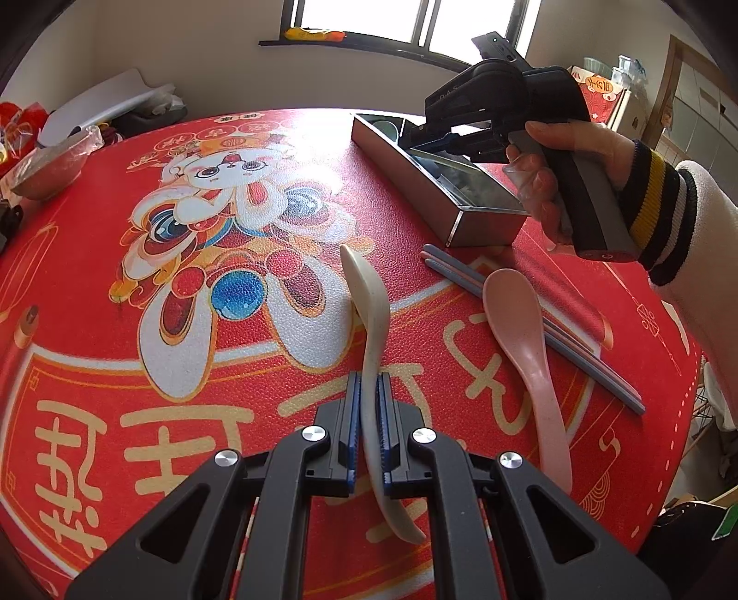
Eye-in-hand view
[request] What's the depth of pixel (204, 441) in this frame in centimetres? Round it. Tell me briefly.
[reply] Estimated at 10 cm.
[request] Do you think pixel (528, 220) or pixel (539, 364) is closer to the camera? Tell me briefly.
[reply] Should be pixel (539, 364).
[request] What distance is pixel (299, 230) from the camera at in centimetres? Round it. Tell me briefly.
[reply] About 20 cm.
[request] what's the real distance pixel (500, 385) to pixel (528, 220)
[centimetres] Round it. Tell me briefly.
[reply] Best guess: 24 cm.
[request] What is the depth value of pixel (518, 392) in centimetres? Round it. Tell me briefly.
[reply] Somewhere near 14 cm.
